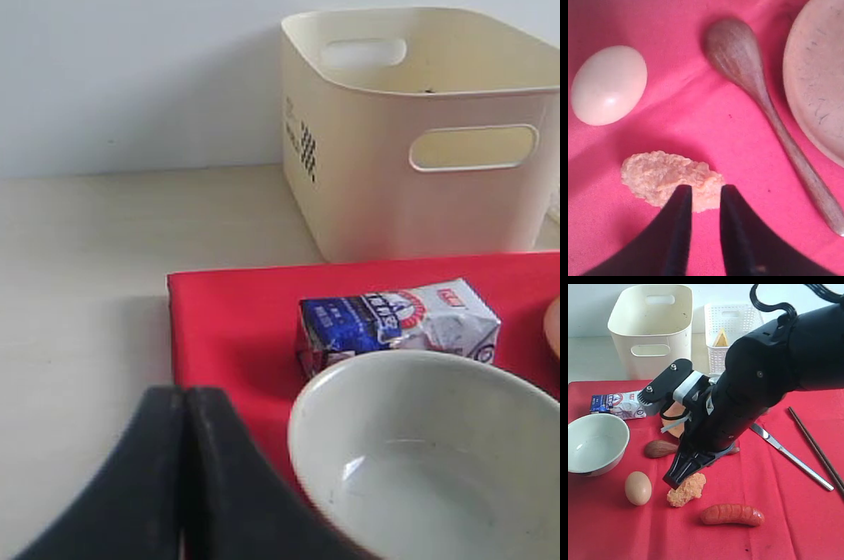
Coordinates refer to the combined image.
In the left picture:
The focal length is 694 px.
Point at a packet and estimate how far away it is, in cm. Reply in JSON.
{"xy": [399, 322], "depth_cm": 35.2}
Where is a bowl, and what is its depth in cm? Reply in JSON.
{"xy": [449, 468], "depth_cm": 32.6}
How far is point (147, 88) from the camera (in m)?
0.64
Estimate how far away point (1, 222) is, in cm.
59.9
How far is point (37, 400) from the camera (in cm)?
40.2
